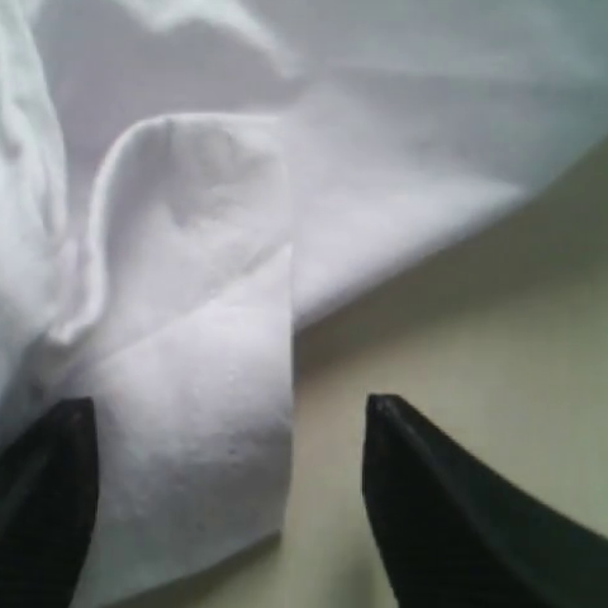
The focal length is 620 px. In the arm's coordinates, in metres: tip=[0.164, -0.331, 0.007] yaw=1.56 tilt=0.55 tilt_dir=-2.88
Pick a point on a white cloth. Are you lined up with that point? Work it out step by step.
White cloth: at (386, 127)
Where the gripper would land: (231, 441)
Offset right in the image ≈ 0.034 m
Offset up in the image ≈ 0.072 m
Image right, in the arm's axes = (cos(yaw), sin(yaw)) = (cos(1.56), sin(1.56)) = (0.011, 1.000)
Image up, in the arm's axes = (-sin(yaw), cos(yaw)) = (-1.000, 0.011)
Move = offset right * image right + offset up * image up = 0.034 * (0.011, 1.000) + 0.072 * (-1.000, 0.011) = (-0.072, 0.035) m
New position = tip + move = (0.164, -0.331) + (-0.072, 0.035) = (0.092, -0.296) m
Length of the move = sqrt((-0.072)^2 + 0.035^2) = 0.080 m
Lined up (within 0.02 m)? 0.080 >= 0.02, so no
